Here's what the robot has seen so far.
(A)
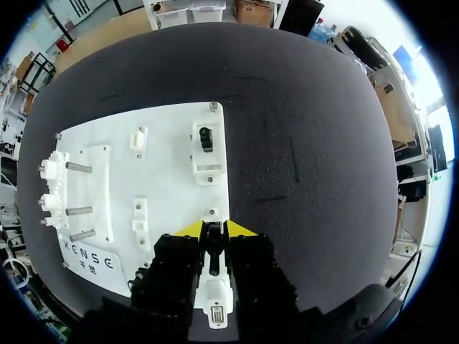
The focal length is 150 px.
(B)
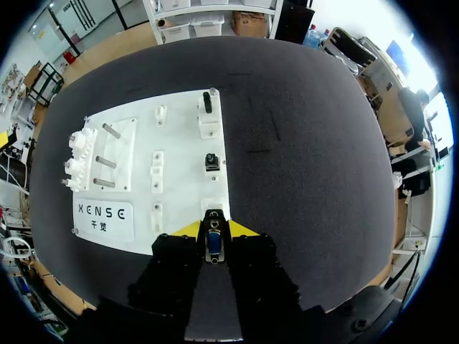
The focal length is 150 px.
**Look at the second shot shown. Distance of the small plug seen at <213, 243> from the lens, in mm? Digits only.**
96

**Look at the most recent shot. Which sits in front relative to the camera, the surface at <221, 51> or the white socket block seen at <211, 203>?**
white socket block seen at <211, 203>

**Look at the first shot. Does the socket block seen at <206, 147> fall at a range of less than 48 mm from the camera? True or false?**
false

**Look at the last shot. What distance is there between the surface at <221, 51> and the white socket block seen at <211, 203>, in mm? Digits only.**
320

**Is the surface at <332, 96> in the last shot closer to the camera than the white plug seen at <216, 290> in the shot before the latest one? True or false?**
false

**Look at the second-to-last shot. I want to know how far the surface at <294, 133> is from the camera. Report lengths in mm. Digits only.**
171

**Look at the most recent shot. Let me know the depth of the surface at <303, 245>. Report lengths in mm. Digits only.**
179

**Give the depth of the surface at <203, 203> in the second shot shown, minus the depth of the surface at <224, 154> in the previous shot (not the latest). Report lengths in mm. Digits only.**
52

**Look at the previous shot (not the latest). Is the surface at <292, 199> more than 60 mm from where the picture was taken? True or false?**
true

